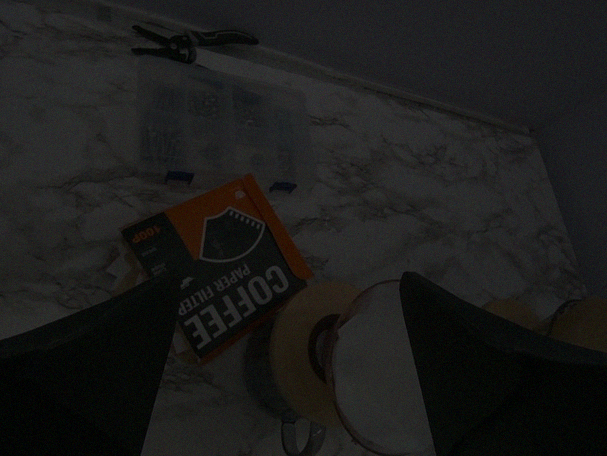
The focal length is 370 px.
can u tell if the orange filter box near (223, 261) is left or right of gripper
To center on the orange filter box near (223, 261), the arm must translate left.
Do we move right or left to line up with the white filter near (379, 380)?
To grasp the white filter near (379, 380), the jaws have to slide right.
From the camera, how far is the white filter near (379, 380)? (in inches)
The camera is separated from the white filter near (379, 380) by 9.5 in.
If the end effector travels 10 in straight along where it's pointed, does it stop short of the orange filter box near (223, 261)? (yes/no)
No
